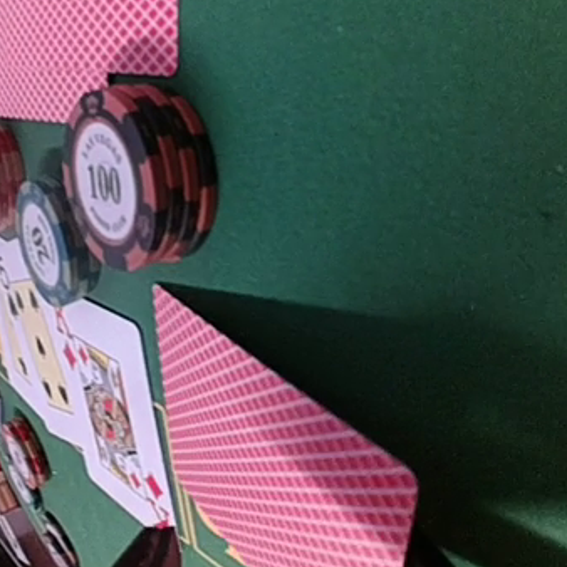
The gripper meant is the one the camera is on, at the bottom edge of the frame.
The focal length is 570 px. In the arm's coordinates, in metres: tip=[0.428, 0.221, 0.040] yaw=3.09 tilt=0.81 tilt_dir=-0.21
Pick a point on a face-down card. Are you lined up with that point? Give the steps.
Face-down card: pixel (280, 467)
Going straight down, the gripper lands at: (325, 524)
Offset right in the image ≈ -0.014 m
Offset up in the image ≈ 0.005 m
Image right, in the arm's axes = (cos(yaw), sin(yaw)) = (cos(3.09), sin(3.09)) = (-0.999, 0.052)
Image up, in the arm's axes = (-sin(yaw), cos(yaw)) = (-0.052, -0.999)
Move = offset right × image right + offset up × image up = -0.014 × (-0.999, 0.052) + 0.005 × (-0.052, -0.999) = (0.014, -0.006) m
New position = tip + move = (0.428, 0.221) + (0.014, -0.006) = (0.442, 0.215) m
Distance to move = √(0.014² + (-0.006)²) = 0.015 m
Lined up (within 0.02 m)? 0.015 < 0.02, so yes
